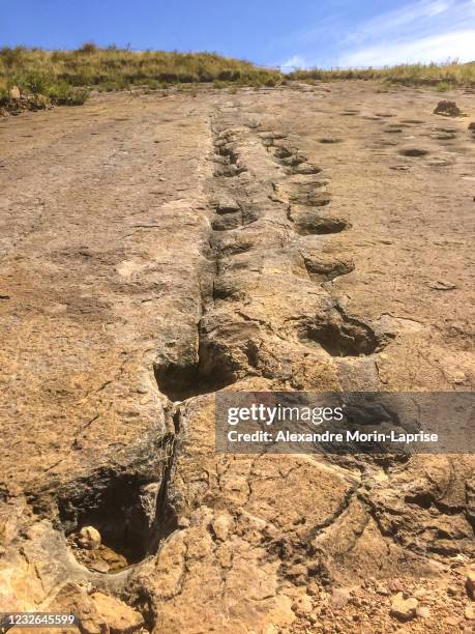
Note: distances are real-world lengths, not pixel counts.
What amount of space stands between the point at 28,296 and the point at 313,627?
149 centimetres

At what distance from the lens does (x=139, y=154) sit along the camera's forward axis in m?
3.84

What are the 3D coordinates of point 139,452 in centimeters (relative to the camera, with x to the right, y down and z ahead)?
(-25, 35, 140)

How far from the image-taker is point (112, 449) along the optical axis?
54.5 inches

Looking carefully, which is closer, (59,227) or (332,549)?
(332,549)

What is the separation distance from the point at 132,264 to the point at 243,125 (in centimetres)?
303

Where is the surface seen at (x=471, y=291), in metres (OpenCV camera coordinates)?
(0.90, -0.10, 2.07)

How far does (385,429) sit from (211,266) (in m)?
1.16

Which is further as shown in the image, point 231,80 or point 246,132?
point 231,80

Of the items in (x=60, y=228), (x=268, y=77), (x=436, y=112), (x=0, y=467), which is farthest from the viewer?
(x=268, y=77)

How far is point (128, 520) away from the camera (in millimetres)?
1355

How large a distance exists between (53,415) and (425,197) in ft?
7.87

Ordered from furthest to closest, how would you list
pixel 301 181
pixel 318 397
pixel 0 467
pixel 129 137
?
pixel 129 137
pixel 301 181
pixel 318 397
pixel 0 467

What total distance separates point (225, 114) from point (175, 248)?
11.6 feet

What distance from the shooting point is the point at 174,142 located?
419cm

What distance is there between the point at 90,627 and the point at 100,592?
0.14m

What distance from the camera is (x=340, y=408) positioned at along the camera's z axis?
1546 mm

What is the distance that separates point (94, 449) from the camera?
1381mm

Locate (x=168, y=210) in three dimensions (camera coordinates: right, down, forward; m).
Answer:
(-0.36, -0.55, 2.82)

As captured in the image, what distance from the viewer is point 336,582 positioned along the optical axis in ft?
3.64

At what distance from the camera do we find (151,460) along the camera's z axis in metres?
1.40

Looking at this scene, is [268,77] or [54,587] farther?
[268,77]

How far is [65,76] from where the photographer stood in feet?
27.8
